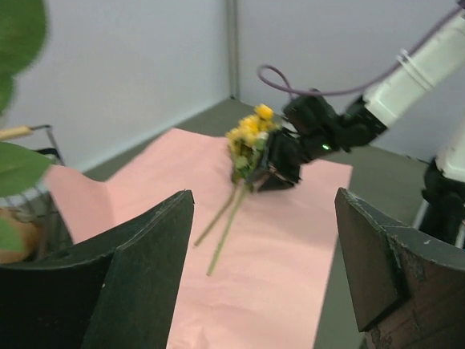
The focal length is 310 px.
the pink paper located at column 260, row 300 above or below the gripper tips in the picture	below
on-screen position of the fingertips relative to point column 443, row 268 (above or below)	above
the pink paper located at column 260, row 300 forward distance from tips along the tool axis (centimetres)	6
